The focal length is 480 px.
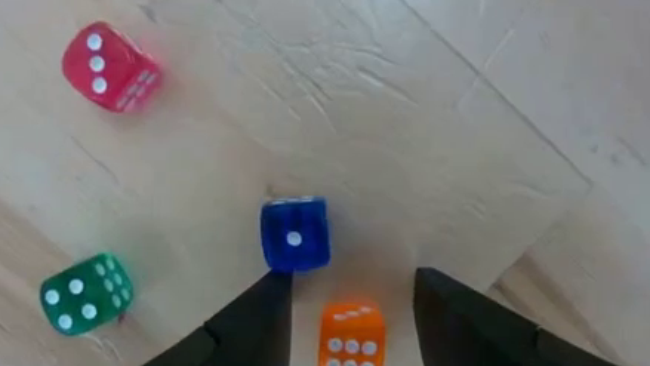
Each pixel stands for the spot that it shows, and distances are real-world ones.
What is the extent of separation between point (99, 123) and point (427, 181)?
2.95 inches

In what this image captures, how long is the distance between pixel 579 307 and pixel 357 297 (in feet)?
0.17

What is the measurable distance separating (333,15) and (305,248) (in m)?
0.05

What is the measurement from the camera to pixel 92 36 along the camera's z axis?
93mm

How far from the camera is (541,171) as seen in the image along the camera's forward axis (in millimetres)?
108

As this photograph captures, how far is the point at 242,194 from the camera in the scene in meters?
0.11

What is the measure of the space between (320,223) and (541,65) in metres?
0.06

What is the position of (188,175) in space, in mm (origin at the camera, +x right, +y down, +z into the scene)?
(-31, -2, 109)

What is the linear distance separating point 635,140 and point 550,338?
0.06 m

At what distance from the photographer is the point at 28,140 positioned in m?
0.11

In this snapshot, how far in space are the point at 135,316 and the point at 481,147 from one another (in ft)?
0.29

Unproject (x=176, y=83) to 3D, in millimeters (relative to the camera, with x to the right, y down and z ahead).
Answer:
(-33, -22, 107)

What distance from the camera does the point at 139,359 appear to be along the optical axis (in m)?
0.11

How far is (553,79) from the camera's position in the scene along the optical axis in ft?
0.35

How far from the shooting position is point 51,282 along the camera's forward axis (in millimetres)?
98

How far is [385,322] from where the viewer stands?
0.366 ft

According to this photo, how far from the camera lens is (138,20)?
106 mm

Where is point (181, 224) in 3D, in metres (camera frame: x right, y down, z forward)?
(-0.033, 0.010, 0.110)
